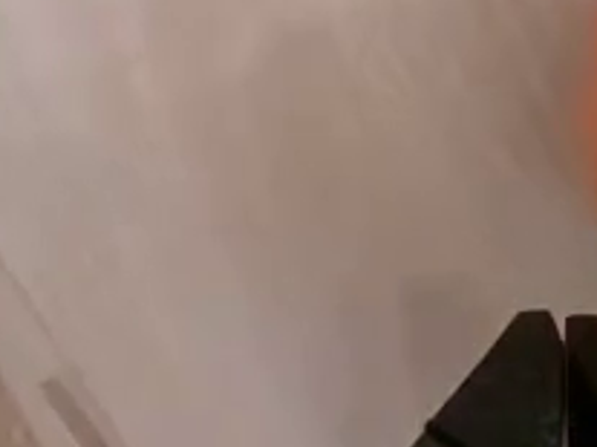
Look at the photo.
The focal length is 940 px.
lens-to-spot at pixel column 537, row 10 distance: 161mm
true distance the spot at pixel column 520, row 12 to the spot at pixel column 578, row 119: 22mm
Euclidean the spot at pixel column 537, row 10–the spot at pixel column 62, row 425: 146mm
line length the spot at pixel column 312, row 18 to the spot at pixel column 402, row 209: 37mm
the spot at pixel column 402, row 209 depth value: 170mm
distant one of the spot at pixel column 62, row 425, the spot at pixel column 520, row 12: the spot at pixel column 62, row 425
